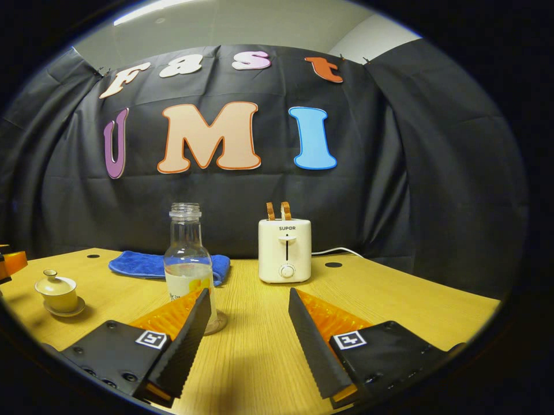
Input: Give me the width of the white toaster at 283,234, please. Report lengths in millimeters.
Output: 107 millimeters.
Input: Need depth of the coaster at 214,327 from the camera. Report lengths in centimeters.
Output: 19.1 centimeters.
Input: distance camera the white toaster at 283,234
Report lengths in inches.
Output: 14.1 inches.
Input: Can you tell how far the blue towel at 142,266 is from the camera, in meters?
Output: 0.408 meters.
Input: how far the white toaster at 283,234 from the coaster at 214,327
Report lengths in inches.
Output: 9.2 inches.
